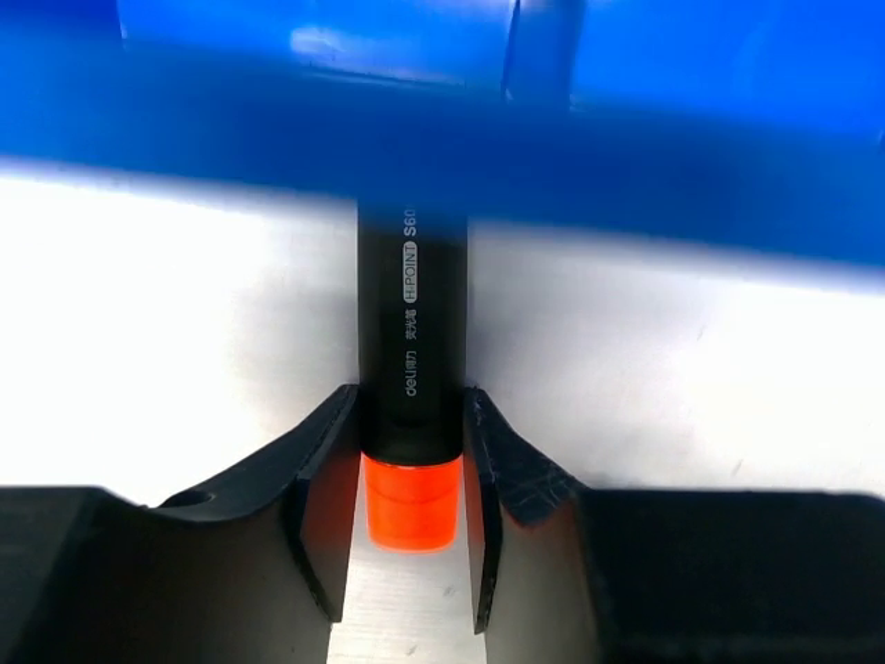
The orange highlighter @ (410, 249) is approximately 2.6 cm in width.
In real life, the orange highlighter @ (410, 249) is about 8.8 cm long.
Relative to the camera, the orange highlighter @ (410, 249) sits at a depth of 12.2 cm.
